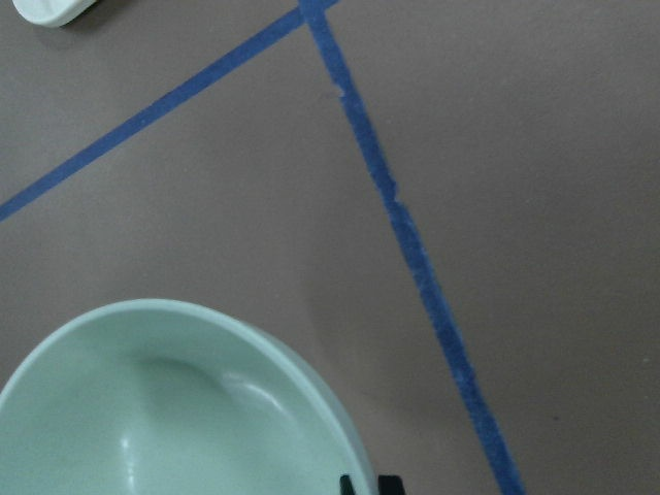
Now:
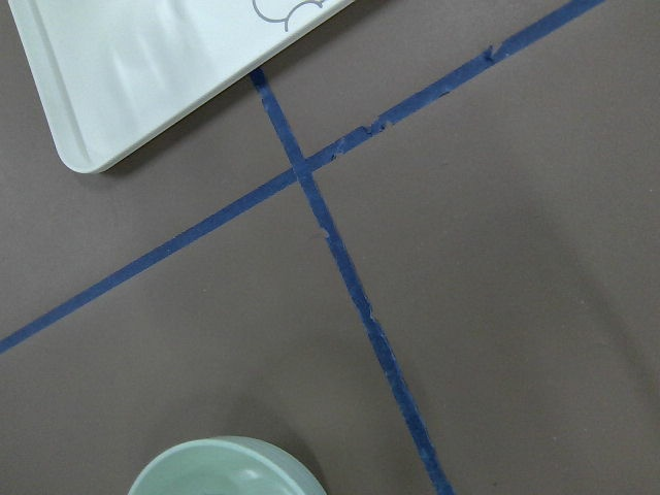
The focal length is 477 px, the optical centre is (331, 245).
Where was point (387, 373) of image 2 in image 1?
[413, 272]
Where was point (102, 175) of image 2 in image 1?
[66, 30]
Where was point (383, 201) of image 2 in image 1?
[419, 44]
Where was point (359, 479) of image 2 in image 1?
[371, 403]
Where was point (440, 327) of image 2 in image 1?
[489, 211]
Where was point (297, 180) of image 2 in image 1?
[305, 23]
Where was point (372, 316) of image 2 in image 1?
[398, 198]
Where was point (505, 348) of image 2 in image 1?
[578, 238]
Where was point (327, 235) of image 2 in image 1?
[342, 94]
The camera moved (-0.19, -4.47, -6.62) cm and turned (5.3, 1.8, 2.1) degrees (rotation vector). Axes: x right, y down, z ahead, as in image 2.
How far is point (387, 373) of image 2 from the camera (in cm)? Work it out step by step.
Match in image 1: (413, 272)
Lens distortion: small
With the camera's turn undone = (413, 272) rotated by (-5.3, -1.8, -2.1) degrees = (400, 314)
Shift in y = 314 - 373 = -59 px
Pixels from centre = 314 - 245 = 69 px
Depth = (focal length * move down - pixels from centre * move ahead) / shift = (477 * (-4.47) - 69 * (-6.62)) / (-59) = (-2132.19 - (-456.78)) / (-59) = -1675.41 / (-59) = 28.4 cm
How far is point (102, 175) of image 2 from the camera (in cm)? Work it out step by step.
Match in image 1: (66, 30)
Lens distortion: small
With the camera's turn undone = (66, 30) rotated by (-5.3, -1.8, -2.1) degrees = (49, 88)
Shift in y = 88 - 175 = -87 px
Pixels from centre = 88 - 245 = -157 px
Depth = (focal length * move down - pixels from centre * move ahead) / shift = (477 * (-4.47) - (-157) * (-6.62)) / (-87) = (-2132.19 - 1039.34) / (-87) = -3171.53 / (-87) = 36.5 cm
